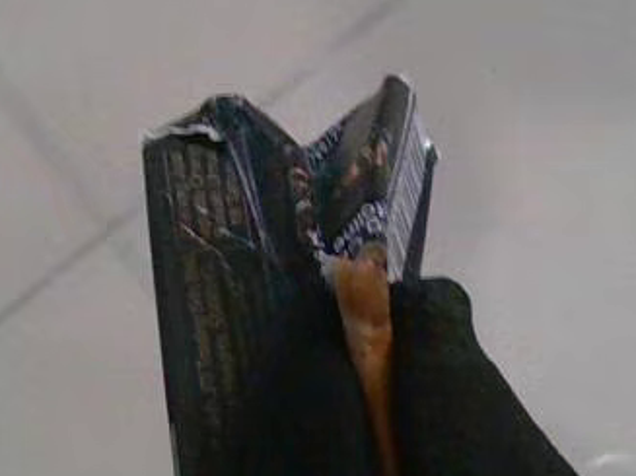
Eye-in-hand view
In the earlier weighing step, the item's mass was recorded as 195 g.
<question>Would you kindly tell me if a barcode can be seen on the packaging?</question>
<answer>Yes, a barcode is visible.</answer>
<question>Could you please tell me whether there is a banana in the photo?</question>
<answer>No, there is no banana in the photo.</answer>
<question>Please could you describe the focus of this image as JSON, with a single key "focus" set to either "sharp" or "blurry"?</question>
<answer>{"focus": "blurry"}</answer>
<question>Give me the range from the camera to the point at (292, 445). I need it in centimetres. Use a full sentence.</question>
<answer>The picture puts the point at (292, 445) at a depth of 6.8 centimetres.</answer>
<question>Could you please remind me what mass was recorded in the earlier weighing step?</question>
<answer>The recorded mass was 195 g.</answer>
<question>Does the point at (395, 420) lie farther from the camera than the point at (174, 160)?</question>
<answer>nope</answer>
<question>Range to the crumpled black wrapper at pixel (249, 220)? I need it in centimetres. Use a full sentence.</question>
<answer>From the lens, the crumpled black wrapper at pixel (249, 220) is about 12.0 centimetres away.</answer>
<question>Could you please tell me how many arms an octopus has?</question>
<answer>An octopus has eight arms.</answer>
